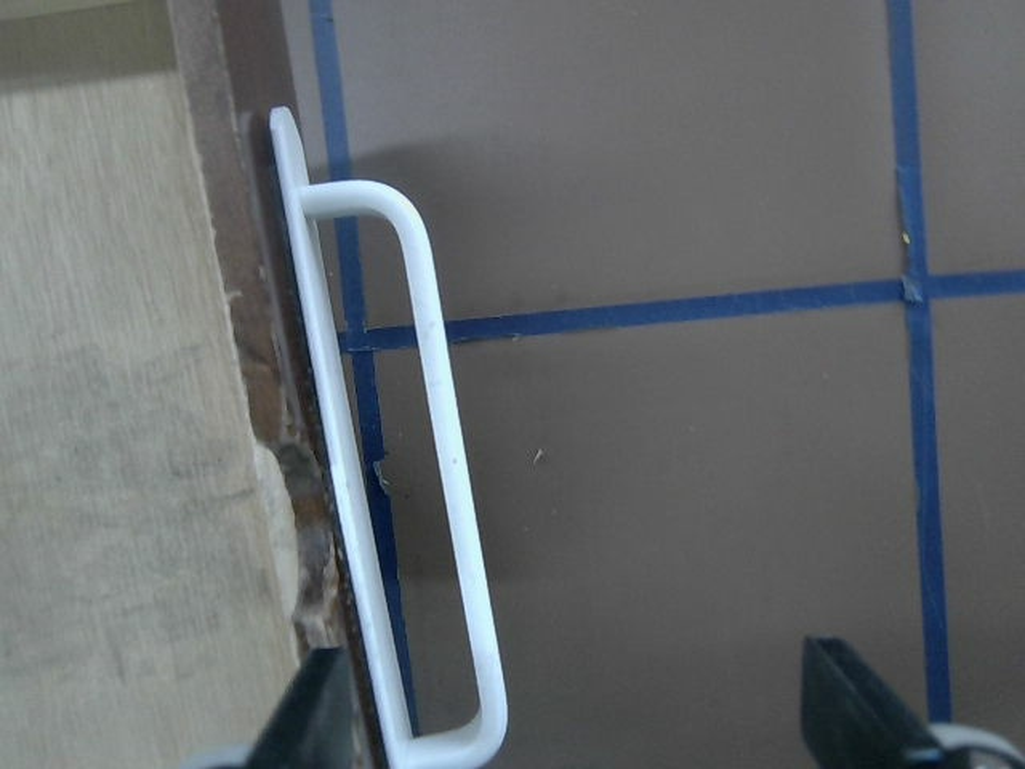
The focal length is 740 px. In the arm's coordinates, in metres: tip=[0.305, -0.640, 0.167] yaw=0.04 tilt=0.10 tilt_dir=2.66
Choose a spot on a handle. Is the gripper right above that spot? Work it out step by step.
Handle: at (468, 745)
Spot straight below the gripper: (577, 499)
Error right in the image ≈ -0.030 m
Error up in the image ≈ -0.042 m
Image right, in the arm's axes = (cos(yaw), sin(yaw)) = (cos(0.04), sin(0.04)) = (0.999, 0.040)
Image up, in the arm's axes = (-sin(yaw), cos(yaw)) = (-0.040, 0.999)
Move = error right × image right + error up × image up = -0.030 × (0.999, 0.040) + (-0.042) × (-0.040, 0.999) = (-0.028, -0.043) m
New position = tip + move = (0.305, -0.640) + (-0.028, -0.043) = (0.277, -0.683) m
Length of the move = √((-0.028)² + (-0.043)²) = 0.051 m
Lined up (within 0.02 m)? 0.051 ≥ 0.02, so no
